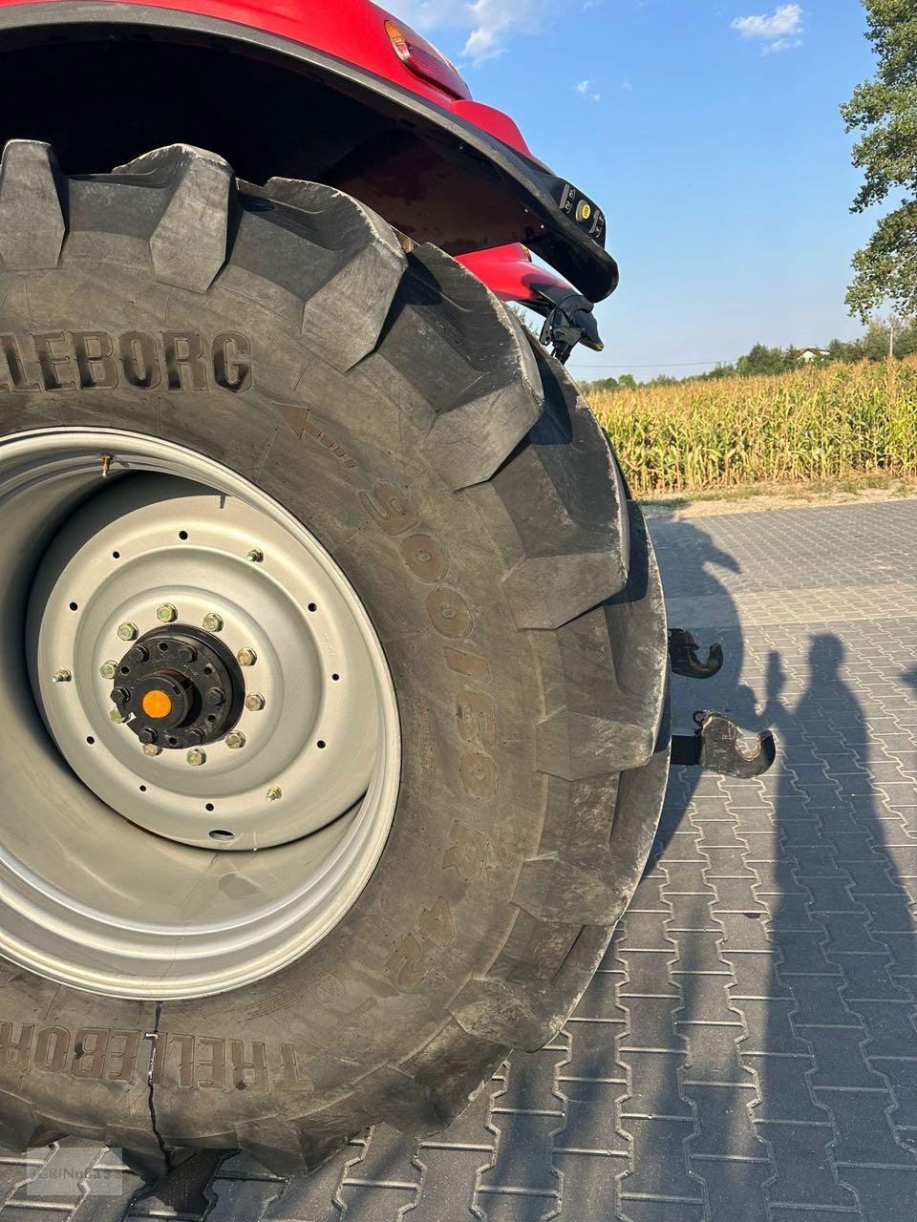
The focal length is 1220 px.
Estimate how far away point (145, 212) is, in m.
2.09
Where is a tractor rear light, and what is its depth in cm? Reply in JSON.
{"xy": [426, 60], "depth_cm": 259.9}
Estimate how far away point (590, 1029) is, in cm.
306.6
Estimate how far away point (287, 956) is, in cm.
238.4
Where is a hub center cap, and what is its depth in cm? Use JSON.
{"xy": [179, 688], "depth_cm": 245.7}
